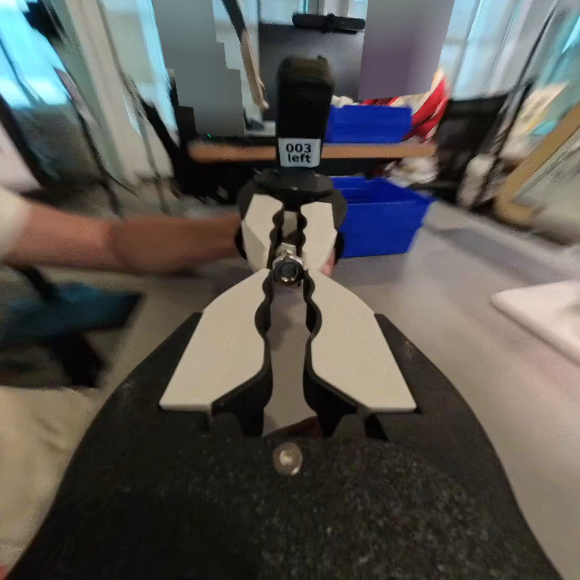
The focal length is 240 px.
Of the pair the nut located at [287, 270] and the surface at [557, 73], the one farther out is the surface at [557, 73].
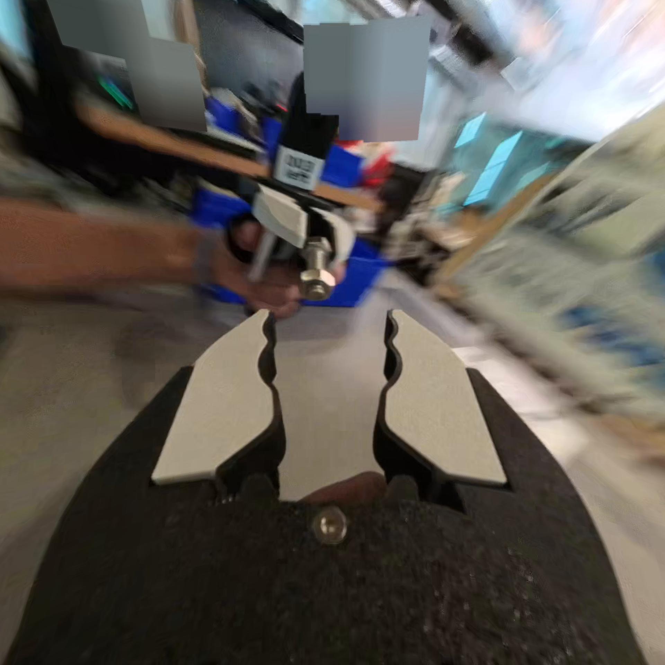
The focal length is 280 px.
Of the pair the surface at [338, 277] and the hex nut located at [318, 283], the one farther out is the surface at [338, 277].
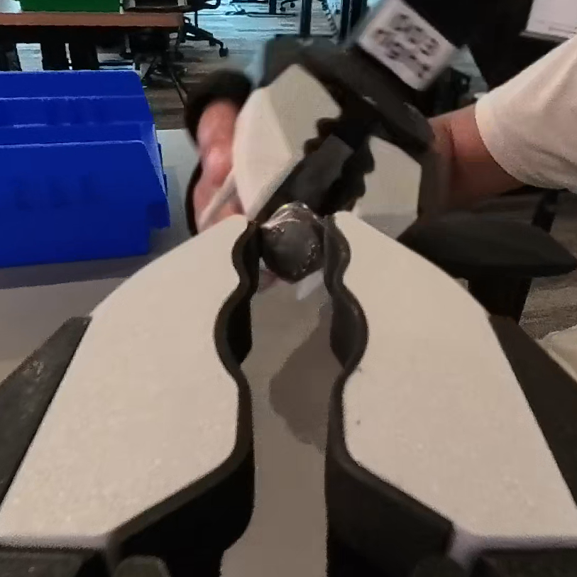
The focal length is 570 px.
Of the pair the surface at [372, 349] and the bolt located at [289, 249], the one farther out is the bolt located at [289, 249].
